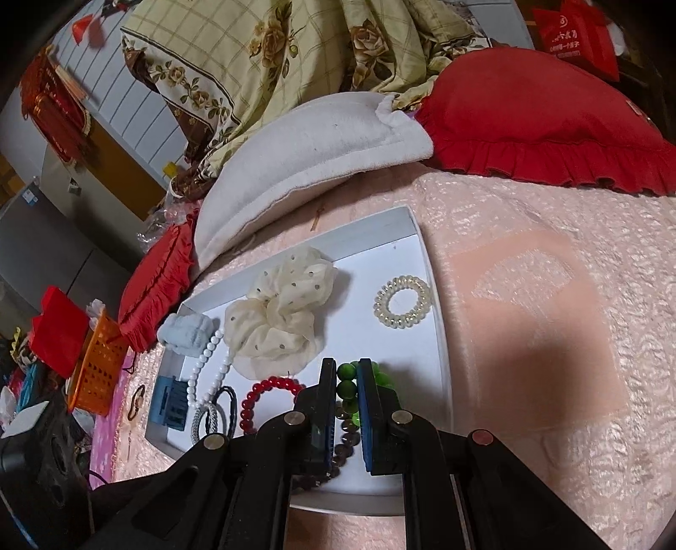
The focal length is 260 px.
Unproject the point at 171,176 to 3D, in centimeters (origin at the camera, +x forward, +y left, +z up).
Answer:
(91.7, 77.9, 57.2)

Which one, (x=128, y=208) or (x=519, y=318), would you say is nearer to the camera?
(x=519, y=318)

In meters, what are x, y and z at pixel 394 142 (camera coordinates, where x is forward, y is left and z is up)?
(0.218, -0.053, 0.154)

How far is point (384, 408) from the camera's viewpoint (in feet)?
0.280

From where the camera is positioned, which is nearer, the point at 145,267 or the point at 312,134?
the point at 312,134

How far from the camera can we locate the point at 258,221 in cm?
31.1

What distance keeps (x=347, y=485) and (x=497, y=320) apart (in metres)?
0.139

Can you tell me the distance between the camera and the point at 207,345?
27.7 cm

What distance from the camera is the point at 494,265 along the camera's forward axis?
15.9cm

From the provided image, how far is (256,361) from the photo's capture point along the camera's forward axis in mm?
211

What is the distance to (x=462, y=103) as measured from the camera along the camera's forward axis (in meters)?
0.209

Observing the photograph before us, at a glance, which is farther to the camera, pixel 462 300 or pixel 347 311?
pixel 347 311

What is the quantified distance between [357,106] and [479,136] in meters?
0.159

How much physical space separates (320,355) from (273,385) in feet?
0.158

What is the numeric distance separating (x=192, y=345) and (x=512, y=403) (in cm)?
30.6

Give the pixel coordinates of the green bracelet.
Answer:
(347, 379)

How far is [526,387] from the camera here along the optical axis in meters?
0.112

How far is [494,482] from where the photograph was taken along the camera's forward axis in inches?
1.81
